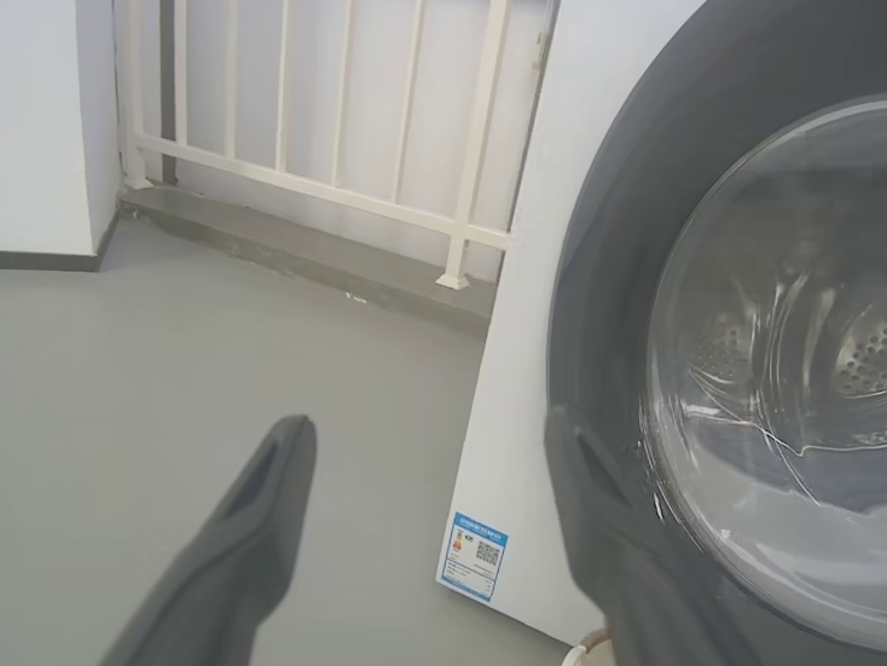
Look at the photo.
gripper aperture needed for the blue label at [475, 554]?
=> Around 7.0 centimeters, I'd say.
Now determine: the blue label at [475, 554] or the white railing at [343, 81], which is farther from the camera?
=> I think the white railing.
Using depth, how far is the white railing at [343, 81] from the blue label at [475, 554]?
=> Roughly 134.0 centimeters in a straight line.
